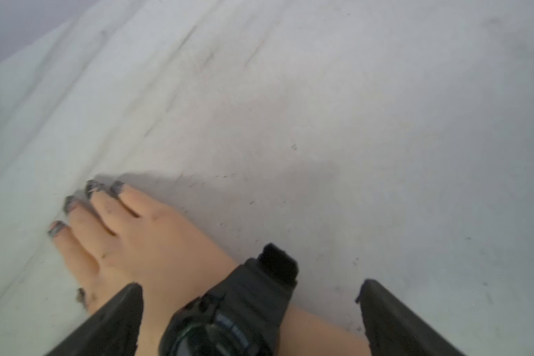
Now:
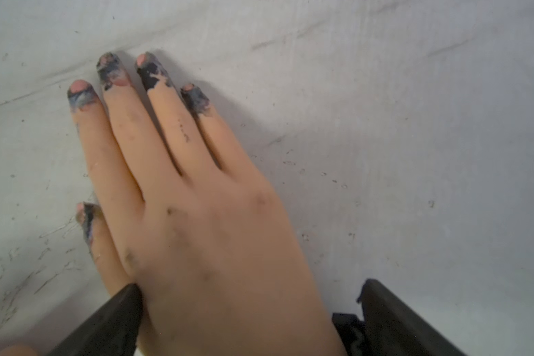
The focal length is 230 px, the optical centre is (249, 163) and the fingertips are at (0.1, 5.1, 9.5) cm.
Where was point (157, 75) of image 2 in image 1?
[92, 189]
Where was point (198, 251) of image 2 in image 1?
[128, 269]
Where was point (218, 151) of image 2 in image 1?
[132, 208]
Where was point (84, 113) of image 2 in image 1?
[58, 237]
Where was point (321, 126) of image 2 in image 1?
[202, 149]
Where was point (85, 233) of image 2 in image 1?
[83, 305]
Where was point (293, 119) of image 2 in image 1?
[184, 158]
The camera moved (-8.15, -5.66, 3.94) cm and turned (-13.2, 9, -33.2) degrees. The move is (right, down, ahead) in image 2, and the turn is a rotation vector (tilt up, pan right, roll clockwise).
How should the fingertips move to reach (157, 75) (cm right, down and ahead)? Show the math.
In image 1: (92, 189)
Lens distortion: small
With the camera's turn undone = (92, 189) rotated by (13.2, -9, 33.2) degrees = (54, 19)
Shift in x = 54 - 157 = -103 px
Pixels from centre = 54 - 249 = -195 px
Depth = (focal length * move right - pixels from centre * move ahead) / shift = (230 * (-8.15) - (-195) * 3.94) / (-103) = (-1874.5 - (-768.3)) / (-103) = -1106.2 / (-103) = 10.7 cm
Right of the camera: about -4.2 cm
Down from the camera: about -3.8 cm
From the fingertips = (right, down, depth) - fingertips = (-4.2, -3.8, 10.7) - (0.1, 5.1, 9.5) = (-4.3, -8.9, 1.2) cm
Would closing now pinch that exact spot? no
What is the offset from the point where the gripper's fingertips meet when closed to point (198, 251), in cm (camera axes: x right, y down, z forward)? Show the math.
In image 1: (128, 269)
Lens distortion: small
With the camera's turn undone = (128, 269) rotated by (13.2, -9, 33.2) degrees = (58, 124)
Shift in x = 58 - 198 = -140 px
Pixels from centre = 58 - 249 = -191 px
Depth = (focal length * move right - pixels from centre * move ahead) / shift = (230 * (-8.15) - (-191) * 3.94) / (-140) = (-1874.5 - (-752.54)) / (-140) = -1121.96 / (-140) = 8.0 cm
Right of the camera: about -1.8 cm
Down from the camera: about 2.9 cm
From the fingertips = (right, down, depth) - fingertips = (-1.8, 2.9, 8.0) - (0.1, 5.1, 9.5) = (-1.9, -2.2, -1.5) cm
Would closing now pinch that exact spot? no
